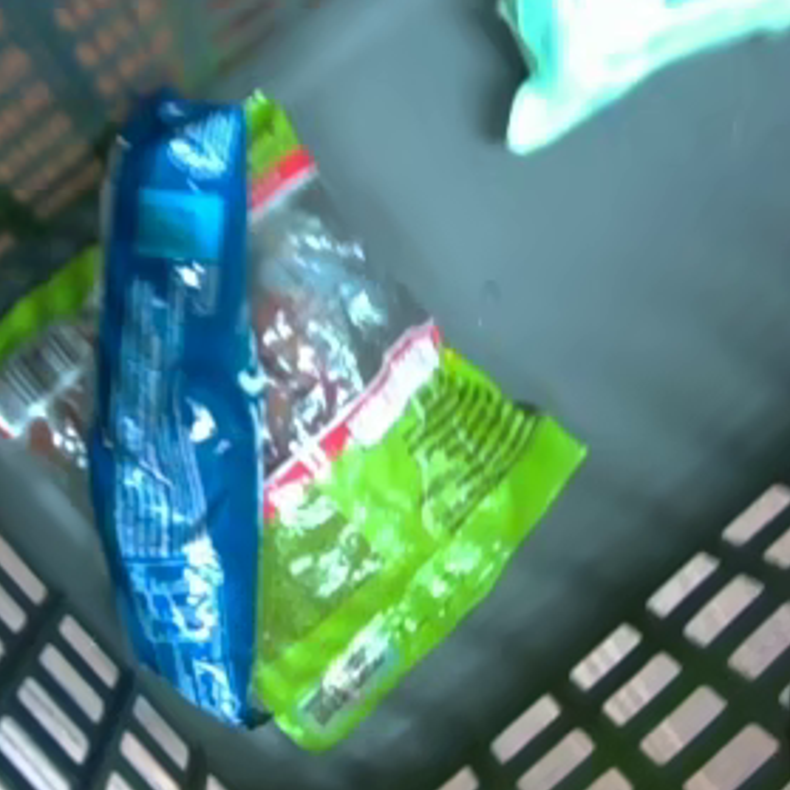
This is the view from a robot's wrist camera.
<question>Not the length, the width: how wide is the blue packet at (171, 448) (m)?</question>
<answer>0.048 meters</answer>
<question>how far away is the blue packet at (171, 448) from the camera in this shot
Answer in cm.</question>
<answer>25.7 centimeters</answer>
